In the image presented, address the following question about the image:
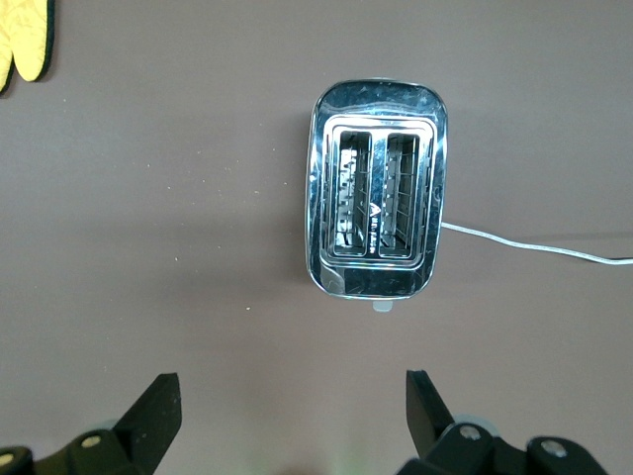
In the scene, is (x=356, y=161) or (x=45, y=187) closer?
(x=356, y=161)

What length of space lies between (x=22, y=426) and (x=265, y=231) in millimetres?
578

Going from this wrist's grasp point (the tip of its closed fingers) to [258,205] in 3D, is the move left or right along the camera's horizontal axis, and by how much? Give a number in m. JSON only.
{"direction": "left", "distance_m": 0.086}

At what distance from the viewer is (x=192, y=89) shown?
585 mm

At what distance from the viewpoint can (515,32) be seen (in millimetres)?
562

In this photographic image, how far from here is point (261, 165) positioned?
1.979 feet

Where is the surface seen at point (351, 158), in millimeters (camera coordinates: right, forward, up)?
(44, 520, 109)

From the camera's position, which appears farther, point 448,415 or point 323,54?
point 323,54

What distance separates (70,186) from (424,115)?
0.553 m

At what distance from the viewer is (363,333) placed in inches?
25.56

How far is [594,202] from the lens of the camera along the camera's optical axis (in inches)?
23.73

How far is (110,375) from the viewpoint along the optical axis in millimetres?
671

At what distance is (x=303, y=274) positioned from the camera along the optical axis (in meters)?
0.633

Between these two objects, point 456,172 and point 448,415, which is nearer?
point 448,415

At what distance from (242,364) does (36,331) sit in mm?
362

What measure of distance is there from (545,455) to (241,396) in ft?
2.139

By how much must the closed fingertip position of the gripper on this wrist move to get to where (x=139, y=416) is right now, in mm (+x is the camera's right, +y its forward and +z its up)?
(-45, -46, 5)

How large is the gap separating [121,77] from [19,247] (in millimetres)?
329

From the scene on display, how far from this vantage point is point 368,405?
2.207 ft

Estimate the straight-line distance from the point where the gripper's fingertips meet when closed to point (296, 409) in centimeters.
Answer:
56.8

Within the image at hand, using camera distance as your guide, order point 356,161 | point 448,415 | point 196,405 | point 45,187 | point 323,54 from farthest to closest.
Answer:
point 196,405 → point 45,187 → point 323,54 → point 356,161 → point 448,415

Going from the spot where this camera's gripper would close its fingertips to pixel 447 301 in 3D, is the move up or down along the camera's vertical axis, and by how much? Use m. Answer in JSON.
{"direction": "down", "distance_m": 0.044}

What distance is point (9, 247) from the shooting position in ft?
2.060

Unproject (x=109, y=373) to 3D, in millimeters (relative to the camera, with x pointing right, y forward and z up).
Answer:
(-370, 670, -238)

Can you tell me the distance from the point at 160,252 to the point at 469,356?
1.801 feet

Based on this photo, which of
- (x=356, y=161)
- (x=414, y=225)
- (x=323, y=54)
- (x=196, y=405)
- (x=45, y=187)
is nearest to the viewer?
(x=414, y=225)

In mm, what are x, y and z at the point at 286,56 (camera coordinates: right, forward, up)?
(-49, 574, 274)
